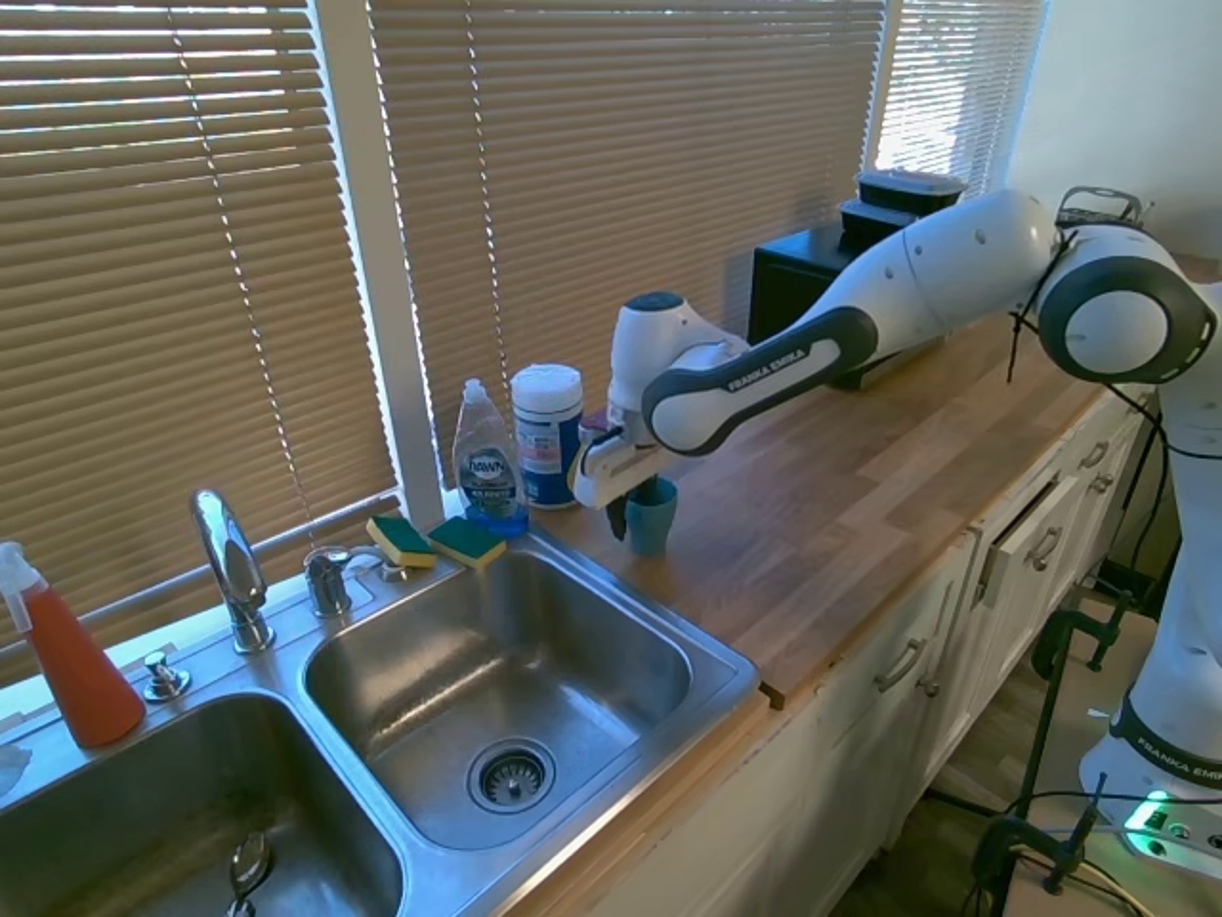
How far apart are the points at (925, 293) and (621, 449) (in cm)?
39.1
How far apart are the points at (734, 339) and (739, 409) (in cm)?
13.6
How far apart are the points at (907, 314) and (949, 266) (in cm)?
5.4
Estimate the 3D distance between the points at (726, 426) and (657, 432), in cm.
7.4
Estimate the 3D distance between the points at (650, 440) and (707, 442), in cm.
15.1
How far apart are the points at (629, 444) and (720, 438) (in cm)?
17.7
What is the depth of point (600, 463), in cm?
92.5
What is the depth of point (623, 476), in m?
0.97
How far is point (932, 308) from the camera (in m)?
0.71
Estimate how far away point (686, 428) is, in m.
0.80
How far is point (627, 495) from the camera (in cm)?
101.6
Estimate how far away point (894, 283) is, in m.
0.71
